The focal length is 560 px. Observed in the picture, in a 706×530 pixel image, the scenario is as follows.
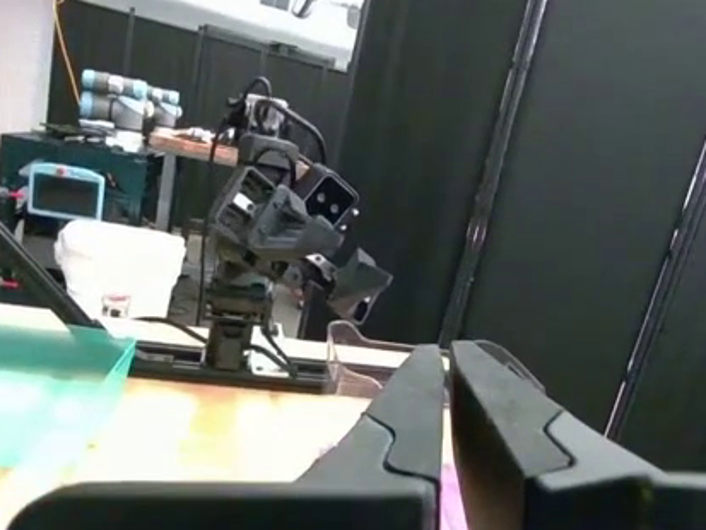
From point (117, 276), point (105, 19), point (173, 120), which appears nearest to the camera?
point (117, 276)

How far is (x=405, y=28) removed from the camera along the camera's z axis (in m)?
1.469

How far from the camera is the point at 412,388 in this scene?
82 millimetres

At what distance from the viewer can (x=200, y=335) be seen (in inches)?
33.13

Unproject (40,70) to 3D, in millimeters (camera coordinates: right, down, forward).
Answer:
(-2511, -1560, 4585)

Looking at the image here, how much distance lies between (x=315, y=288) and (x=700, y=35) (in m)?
1.367

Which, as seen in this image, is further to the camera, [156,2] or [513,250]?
[156,2]

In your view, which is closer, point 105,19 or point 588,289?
point 588,289

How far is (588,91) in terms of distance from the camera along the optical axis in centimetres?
136.4

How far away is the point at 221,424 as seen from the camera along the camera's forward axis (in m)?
0.641

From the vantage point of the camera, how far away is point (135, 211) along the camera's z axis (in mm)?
2644

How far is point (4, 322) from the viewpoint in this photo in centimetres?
65.2

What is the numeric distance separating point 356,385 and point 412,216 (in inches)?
38.07

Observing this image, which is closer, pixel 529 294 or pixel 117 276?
pixel 529 294

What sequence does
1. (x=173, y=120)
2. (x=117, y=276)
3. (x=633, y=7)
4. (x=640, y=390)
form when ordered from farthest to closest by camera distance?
(x=173, y=120) → (x=117, y=276) → (x=640, y=390) → (x=633, y=7)

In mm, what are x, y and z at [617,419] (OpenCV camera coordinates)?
(786, 459, 1585)

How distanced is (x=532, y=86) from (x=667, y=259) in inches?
23.79

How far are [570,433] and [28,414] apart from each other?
63.6 centimetres

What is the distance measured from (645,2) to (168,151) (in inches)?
86.11

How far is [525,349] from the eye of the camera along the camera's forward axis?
1.517 m

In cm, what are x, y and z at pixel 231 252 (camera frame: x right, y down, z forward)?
(-12.1, -1.2, 56.2)

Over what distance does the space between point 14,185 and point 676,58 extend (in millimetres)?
2643

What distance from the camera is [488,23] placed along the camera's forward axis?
137.6cm
